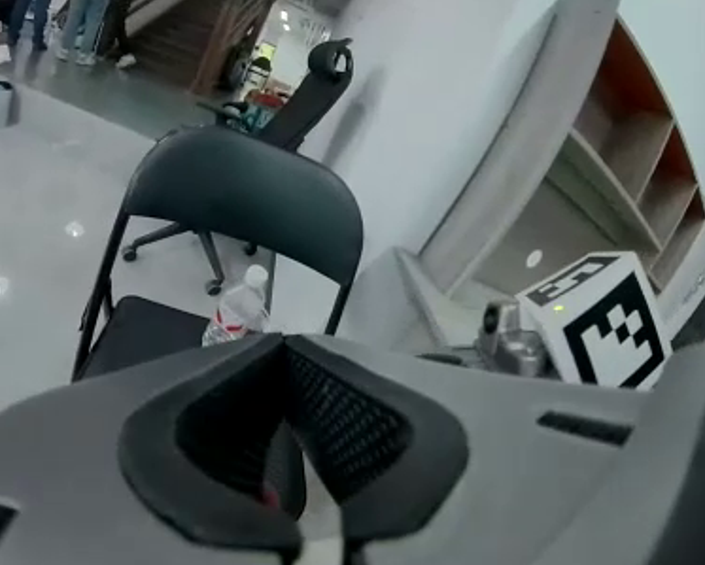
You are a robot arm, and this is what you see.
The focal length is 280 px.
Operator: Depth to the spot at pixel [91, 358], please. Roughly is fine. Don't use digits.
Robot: fourteen inches
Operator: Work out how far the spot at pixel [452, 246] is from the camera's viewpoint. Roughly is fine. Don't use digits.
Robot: twenty inches
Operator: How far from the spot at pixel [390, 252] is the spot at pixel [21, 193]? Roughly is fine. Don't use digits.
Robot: sixty-one inches
